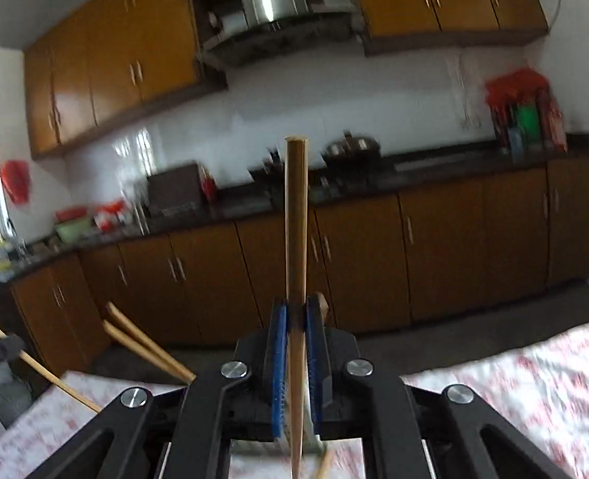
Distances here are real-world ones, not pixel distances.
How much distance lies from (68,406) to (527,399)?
2.561 ft

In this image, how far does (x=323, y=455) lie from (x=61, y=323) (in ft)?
6.04

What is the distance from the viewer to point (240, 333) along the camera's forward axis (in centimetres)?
168.3

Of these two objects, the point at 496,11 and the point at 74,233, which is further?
the point at 74,233

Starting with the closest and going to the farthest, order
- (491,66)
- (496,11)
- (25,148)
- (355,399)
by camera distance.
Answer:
(355,399) → (496,11) → (491,66) → (25,148)

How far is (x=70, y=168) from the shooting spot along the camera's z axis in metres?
2.25

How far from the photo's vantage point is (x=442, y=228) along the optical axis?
1.36 meters

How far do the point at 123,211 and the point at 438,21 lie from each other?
2352mm

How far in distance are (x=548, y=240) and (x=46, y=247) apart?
3.18 metres

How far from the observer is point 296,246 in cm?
10.3

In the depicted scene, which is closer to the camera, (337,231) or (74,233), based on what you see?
(337,231)

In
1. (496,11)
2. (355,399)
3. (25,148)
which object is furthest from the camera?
(25,148)

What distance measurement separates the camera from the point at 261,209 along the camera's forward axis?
1.49 metres

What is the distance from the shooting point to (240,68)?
1829mm

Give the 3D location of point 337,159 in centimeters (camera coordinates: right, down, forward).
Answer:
(21.3, -39.1, 156.5)

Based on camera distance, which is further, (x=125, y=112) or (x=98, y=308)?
(x=98, y=308)

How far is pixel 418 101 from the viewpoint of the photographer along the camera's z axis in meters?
1.72

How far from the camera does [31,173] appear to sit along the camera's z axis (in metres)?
1.86

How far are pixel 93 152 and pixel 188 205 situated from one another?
3.382 feet

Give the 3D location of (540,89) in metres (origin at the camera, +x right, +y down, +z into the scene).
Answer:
(1.438, -0.849, 1.338)

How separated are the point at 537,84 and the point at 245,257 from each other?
192.7 cm

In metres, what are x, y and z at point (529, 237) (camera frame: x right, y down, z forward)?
(1.151, 0.005, 1.290)

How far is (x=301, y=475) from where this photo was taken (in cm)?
31.5
